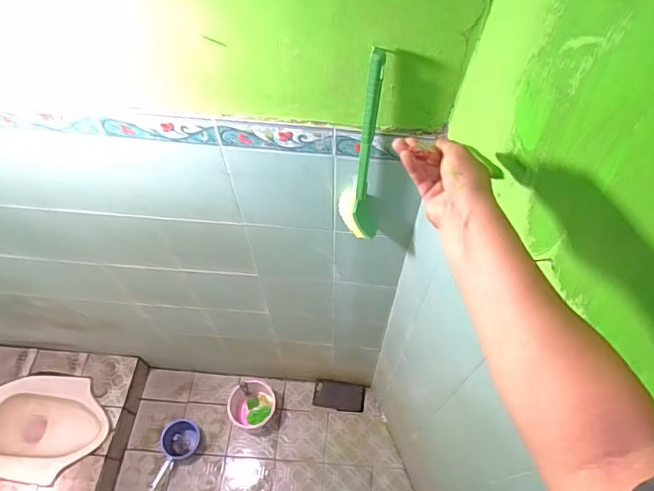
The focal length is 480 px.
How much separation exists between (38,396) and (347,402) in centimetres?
130.5

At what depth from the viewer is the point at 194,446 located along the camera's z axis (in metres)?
2.123

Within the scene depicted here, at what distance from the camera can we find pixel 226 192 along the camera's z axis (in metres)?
1.135

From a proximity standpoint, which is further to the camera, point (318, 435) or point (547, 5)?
point (318, 435)

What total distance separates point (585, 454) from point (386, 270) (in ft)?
3.053

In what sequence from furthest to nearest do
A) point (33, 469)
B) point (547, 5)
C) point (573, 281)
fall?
point (33, 469)
point (573, 281)
point (547, 5)

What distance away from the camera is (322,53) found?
2.332ft

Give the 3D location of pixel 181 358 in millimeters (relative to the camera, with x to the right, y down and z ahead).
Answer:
(-622, 489, 2150)

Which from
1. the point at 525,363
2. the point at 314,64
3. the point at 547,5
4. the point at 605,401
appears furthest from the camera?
the point at 314,64

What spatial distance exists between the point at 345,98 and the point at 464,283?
0.449 metres

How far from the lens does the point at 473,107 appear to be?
73.7 centimetres

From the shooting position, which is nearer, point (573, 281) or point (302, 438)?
point (573, 281)

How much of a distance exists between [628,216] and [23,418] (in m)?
2.372

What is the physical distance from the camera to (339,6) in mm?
642

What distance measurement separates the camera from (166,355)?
2.157 meters

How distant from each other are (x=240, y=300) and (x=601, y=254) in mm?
1162

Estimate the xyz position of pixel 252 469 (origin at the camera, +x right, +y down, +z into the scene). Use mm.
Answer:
(-318, 967, 2125)

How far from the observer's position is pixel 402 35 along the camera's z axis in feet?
2.180

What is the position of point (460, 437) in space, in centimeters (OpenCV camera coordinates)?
(35.7, 50.9, 126.2)

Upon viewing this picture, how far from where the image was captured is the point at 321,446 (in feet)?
6.997

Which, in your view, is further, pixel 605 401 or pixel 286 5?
pixel 286 5

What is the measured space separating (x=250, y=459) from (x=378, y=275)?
1303 mm

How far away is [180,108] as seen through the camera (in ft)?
2.799
